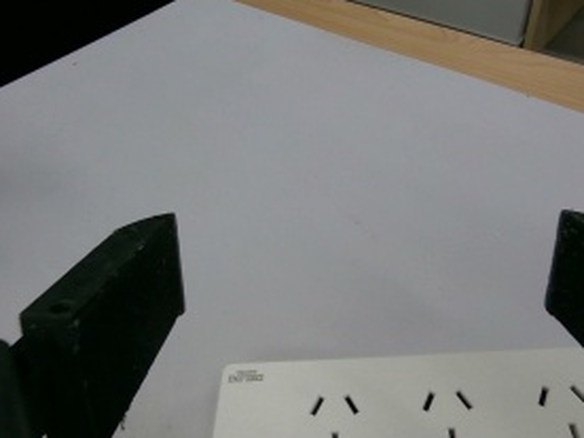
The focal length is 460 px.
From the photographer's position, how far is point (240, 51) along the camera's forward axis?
1.425 feet

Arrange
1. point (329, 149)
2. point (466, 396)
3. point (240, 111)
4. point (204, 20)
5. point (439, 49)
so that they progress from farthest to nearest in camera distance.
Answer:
point (204, 20)
point (439, 49)
point (240, 111)
point (329, 149)
point (466, 396)

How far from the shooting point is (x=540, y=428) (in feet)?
0.539

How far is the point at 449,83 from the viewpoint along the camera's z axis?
35.3 centimetres

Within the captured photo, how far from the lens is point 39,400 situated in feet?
0.232

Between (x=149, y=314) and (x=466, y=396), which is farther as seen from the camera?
(x=466, y=396)

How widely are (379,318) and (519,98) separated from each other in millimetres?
211

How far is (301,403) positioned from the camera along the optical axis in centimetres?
18.6

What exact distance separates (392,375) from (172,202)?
188 mm

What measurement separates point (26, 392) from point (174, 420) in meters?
0.160

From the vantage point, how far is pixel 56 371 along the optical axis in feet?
0.229

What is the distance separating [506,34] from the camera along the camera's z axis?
1.300 m

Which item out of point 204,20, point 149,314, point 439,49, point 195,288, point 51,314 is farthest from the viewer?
point 204,20

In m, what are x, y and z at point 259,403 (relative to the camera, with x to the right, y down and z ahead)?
(-0.013, 0.074, 0.189)

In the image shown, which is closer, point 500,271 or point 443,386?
point 443,386

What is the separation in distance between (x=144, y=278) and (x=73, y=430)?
0.088 feet

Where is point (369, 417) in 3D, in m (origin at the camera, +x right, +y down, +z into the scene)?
(0.030, 0.077, 0.178)

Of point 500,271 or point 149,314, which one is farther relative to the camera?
point 500,271

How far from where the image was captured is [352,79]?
0.376m

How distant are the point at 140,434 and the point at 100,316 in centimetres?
16.5

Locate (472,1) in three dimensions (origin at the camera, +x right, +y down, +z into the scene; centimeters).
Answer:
(53.3, -64.3, 129.6)

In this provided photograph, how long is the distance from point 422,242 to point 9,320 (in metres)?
0.234

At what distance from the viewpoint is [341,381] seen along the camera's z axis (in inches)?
7.43
